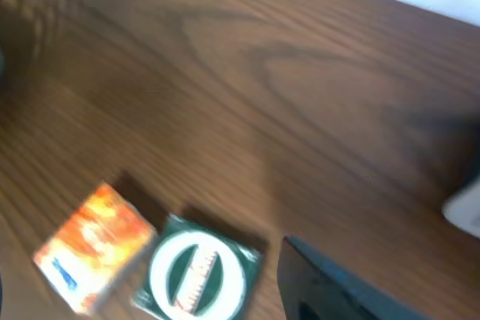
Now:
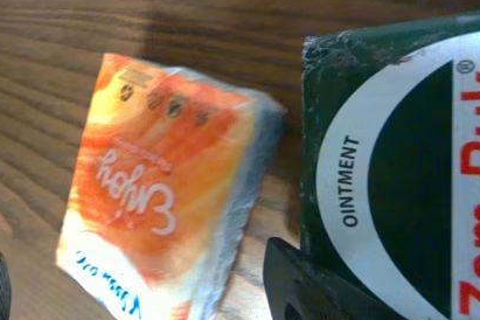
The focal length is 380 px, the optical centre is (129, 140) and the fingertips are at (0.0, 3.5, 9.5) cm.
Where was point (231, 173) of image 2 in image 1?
[135, 251]
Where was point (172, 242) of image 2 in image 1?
[107, 268]
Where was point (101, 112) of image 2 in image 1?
[93, 205]
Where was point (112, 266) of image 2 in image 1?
[72, 269]
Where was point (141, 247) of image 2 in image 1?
[93, 265]
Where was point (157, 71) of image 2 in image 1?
[123, 201]
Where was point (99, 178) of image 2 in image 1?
[82, 230]
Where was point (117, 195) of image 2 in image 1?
[87, 241]
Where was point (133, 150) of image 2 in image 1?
[103, 227]
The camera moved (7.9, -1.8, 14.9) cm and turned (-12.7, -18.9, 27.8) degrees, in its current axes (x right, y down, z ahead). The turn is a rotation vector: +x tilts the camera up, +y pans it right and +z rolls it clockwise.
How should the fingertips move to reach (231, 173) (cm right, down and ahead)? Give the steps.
Same point in image 1: (135, 251)
Lens distortion: small
Without the rotation = (135, 251) rotated by (12.7, 18.9, -27.8) degrees = (293, 124)
Disparity in x = 293 - 231 = 62 px
Pixels from centre = 293 - 129 = 164 px
Depth = (focal length * move right - pixels from centre * move ahead) / disparity = (380 * 7.9 - 164 * 14.9) / 62 = (3002 - 2443.6) / 62 = 558.4 / 62 = 9.0 cm
Right of the camera = (x - centre x) * depth / focal length = (231 - 129) * 9.0 / 380 = 2.4 cm
Down from the camera = (y - centre y) * depth / focal length = (173 - 140) * 9.0 / 380 = 0.8 cm
Offset = (right, down, depth) - fingertips = (2.4, 0.8, 9.0) - (0.0, 3.5, 9.5) = (2.4, -2.7, -0.5) cm
Would closing now pinch that exact spot? no
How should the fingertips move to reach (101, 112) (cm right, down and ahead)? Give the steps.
Same point in image 1: (93, 205)
Lens distortion: small
Without the rotation = (93, 205) rotated by (12.7, 18.9, -27.8) degrees = (230, 102)
Disparity in x = 230 - 101 = 129 px
Pixels from centre = 230 - 129 = 101 px
Depth = (focal length * move right - pixels from centre * move ahead) / disparity = (380 * 7.9 - 101 * 14.9) / 129 = (3002 - 1504.9) / 129 = 1497.1 / 129 = 11.6 cm
Right of the camera = (x - centre x) * depth / focal length = (101 - 129) * 11.6 / 380 = -0.9 cm
Down from the camera = (y - centre y) * depth / focal length = (112 - 140) * 11.6 / 380 = -0.9 cm
Offset = (right, down, depth) - fingertips = (-0.9, -0.9, 11.6) - (0.0, 3.5, 9.5) = (-0.9, -4.4, 2.1) cm
Would closing now pinch that exact spot? no
